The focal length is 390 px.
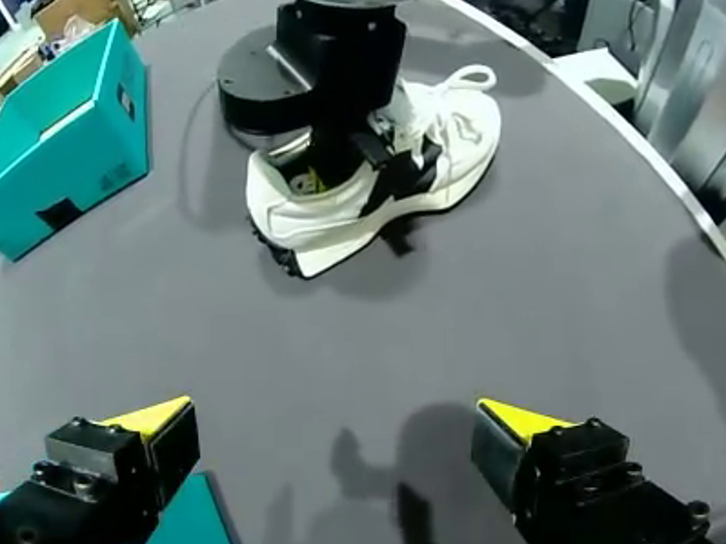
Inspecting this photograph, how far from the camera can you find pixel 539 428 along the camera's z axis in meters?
0.093

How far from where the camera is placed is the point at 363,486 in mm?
278

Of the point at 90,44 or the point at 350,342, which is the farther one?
the point at 90,44

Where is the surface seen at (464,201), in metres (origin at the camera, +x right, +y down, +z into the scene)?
(0.107, -0.074, 0.390)

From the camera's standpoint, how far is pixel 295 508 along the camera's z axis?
273 mm

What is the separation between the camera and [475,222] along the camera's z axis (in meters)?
0.377

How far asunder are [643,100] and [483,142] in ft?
2.074

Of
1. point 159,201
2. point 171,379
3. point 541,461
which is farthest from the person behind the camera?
point 159,201

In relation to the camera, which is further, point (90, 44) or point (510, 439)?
point (90, 44)

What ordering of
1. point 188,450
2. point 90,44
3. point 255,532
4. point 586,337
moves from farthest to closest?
point 90,44 > point 586,337 > point 255,532 > point 188,450

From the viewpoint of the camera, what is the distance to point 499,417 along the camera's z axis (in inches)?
4.16

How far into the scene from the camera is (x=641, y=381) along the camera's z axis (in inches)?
11.10

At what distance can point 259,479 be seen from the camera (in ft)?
0.940

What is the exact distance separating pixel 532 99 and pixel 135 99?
60.9 centimetres

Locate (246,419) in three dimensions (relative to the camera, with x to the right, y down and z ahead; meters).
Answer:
(-0.102, 0.130, 0.312)

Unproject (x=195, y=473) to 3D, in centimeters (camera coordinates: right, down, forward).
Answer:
(-14.7, 18.1, 28.5)

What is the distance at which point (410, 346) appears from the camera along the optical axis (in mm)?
328

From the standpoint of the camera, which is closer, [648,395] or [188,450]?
[188,450]

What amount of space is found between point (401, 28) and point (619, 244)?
0.314 meters

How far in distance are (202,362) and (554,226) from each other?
37.8 centimetres

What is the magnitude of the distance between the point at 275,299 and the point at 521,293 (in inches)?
9.15

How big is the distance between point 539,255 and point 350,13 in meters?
0.281

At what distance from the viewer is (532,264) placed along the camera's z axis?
1.146 feet
